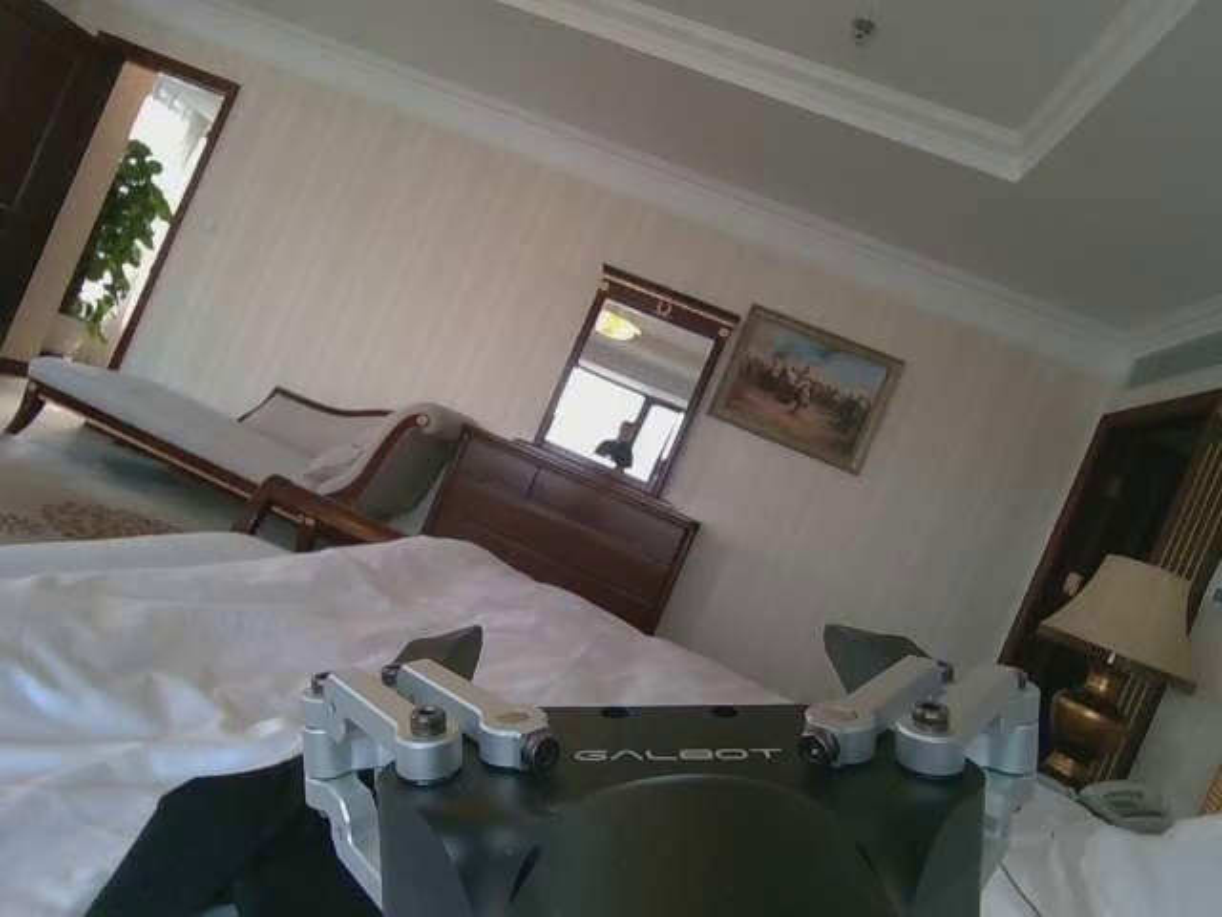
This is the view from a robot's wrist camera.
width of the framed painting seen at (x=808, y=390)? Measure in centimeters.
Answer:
76.4 cm
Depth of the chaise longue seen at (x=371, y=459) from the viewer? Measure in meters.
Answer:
3.143 m
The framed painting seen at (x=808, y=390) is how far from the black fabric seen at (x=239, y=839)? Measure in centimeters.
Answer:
349.9 cm
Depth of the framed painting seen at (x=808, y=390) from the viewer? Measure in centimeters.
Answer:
367.2 cm
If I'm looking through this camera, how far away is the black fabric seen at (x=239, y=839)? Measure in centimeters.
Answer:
42.5 cm
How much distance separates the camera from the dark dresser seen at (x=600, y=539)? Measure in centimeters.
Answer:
327.8 cm
